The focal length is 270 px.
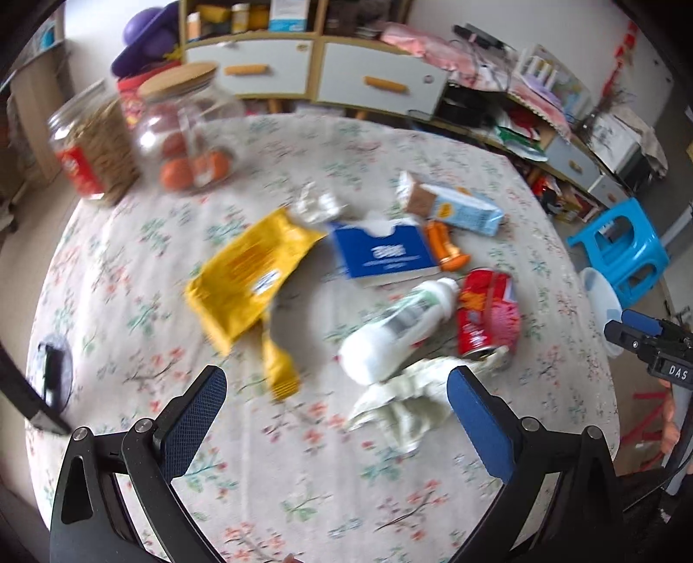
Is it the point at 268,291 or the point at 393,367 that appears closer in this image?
the point at 393,367

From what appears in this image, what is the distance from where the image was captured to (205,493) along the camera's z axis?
0.410 ft

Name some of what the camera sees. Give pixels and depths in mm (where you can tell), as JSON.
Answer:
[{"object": "jars", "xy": [182, 129]}, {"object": "desk", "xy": [433, 497], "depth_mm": 147}]

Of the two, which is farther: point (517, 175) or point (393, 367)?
point (517, 175)

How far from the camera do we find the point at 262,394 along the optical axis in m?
0.168

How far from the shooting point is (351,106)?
0.670 meters

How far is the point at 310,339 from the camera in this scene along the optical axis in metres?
0.193

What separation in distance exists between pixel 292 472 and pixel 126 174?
0.363 m

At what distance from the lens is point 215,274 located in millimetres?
187

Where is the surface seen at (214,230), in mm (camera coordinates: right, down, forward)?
(-116, -57, 224)

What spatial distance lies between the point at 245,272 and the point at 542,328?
12.53 inches

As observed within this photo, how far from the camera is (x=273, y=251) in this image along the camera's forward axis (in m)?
0.212

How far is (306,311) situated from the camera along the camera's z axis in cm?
20.3

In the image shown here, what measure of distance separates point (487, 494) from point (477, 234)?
28.1cm

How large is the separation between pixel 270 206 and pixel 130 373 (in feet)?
0.653

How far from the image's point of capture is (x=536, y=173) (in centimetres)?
88.0

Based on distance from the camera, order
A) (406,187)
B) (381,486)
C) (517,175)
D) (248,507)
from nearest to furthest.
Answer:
(248,507) < (381,486) < (406,187) < (517,175)

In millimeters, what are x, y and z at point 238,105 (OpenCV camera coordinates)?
(-110, -204, 224)
